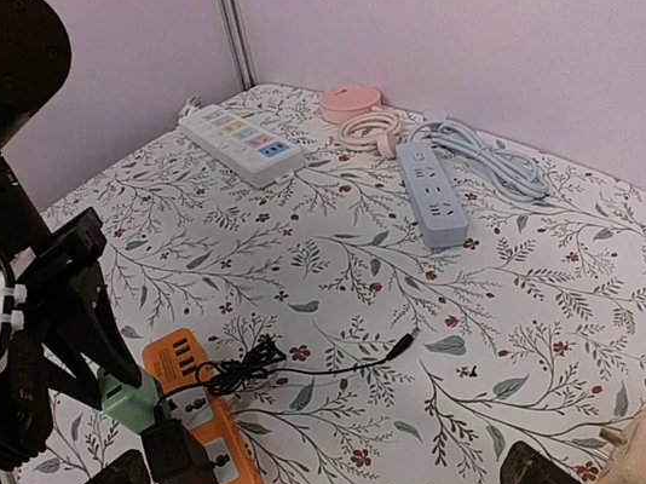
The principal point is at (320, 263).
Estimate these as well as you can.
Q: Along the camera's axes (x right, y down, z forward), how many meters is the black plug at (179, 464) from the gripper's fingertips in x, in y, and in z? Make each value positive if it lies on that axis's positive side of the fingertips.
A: (-0.078, 0.058, 0.107)
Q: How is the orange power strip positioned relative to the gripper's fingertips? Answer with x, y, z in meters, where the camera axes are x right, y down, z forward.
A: (-0.121, 0.025, 0.220)
